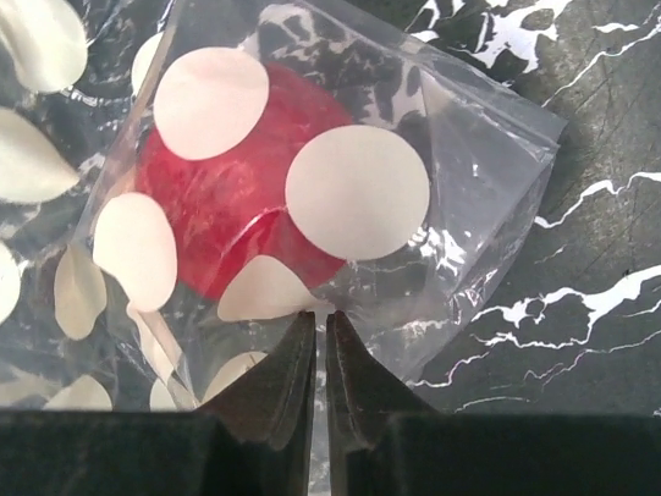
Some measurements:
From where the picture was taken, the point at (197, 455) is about four centimetres away.
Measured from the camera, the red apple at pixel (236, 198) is fourteen centimetres away.
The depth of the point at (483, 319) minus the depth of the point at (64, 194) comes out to five centimetres.
